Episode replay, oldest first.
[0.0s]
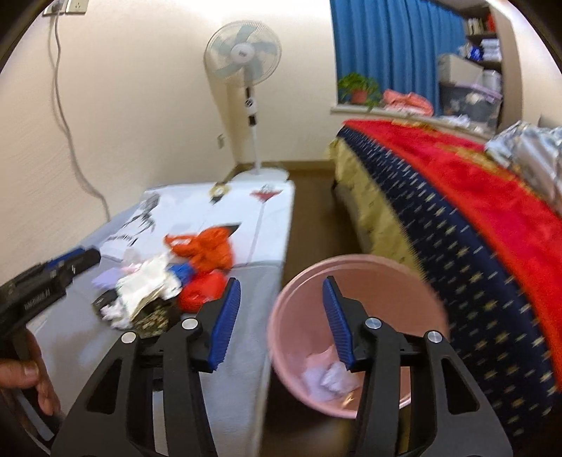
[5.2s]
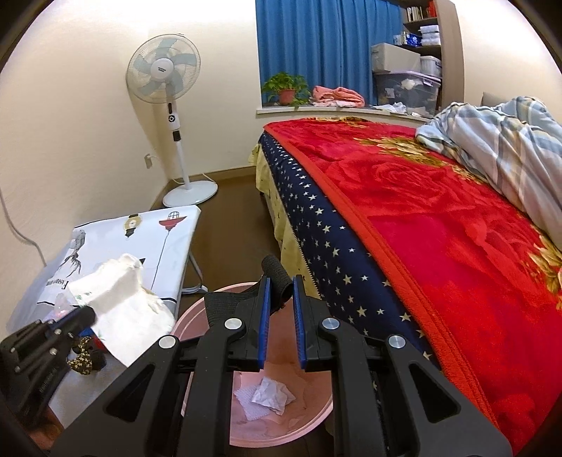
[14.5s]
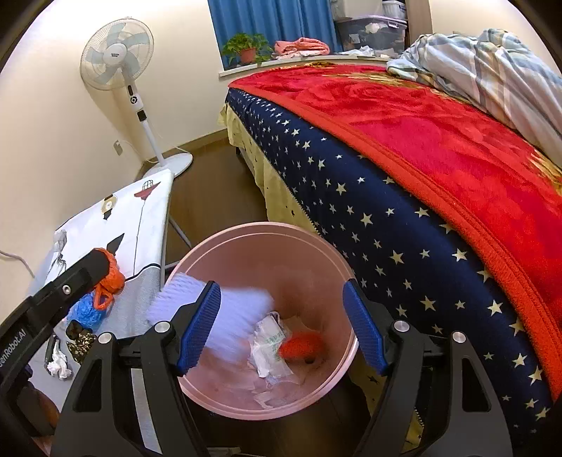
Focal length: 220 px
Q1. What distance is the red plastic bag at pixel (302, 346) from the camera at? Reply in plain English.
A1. From the viewpoint of this photo, the red plastic bag at pixel (302, 346) is 38.1 centimetres away.

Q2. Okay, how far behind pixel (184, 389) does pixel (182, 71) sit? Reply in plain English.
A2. Along the optical axis, pixel (182, 71) lies beyond pixel (184, 389) by 85.5 centimetres.

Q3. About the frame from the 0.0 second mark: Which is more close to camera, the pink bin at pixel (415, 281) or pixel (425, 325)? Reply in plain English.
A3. Comparing the pink bin at pixel (415, 281) with pixel (425, 325), the nearer to the camera is pixel (425, 325).

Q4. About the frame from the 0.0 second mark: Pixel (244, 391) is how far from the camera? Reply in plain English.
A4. In camera coordinates, pixel (244, 391) has a depth of 17.7 centimetres.

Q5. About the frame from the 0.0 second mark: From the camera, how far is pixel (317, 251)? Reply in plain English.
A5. Relative to the camera, pixel (317, 251) sits at a depth of 91.6 centimetres.

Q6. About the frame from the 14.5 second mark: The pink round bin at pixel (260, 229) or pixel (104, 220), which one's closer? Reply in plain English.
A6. Checking pixel (104, 220) against the pink round bin at pixel (260, 229), the one with less depth is the pink round bin at pixel (260, 229).

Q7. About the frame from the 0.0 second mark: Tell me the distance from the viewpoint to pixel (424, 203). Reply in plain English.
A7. In camera coordinates, pixel (424, 203) has a depth of 29.1 centimetres.

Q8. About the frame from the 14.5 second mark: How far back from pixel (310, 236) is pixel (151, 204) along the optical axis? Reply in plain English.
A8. Pixel (151, 204) sits deeper in the scene than pixel (310, 236), by 11.2 centimetres.

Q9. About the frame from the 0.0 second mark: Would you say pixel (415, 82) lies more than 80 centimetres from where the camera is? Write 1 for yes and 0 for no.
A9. 1

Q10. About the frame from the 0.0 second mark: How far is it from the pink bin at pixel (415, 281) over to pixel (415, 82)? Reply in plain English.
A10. distance from the pink bin at pixel (415, 281) to pixel (415, 82) is roughly 235.4 centimetres

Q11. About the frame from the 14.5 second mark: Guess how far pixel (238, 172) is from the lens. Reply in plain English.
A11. Pixel (238, 172) lies at roughly 112.8 centimetres from the camera.

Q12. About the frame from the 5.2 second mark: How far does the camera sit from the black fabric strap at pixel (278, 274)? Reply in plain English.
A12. The distance from the camera to the black fabric strap at pixel (278, 274) is 12.2 centimetres.

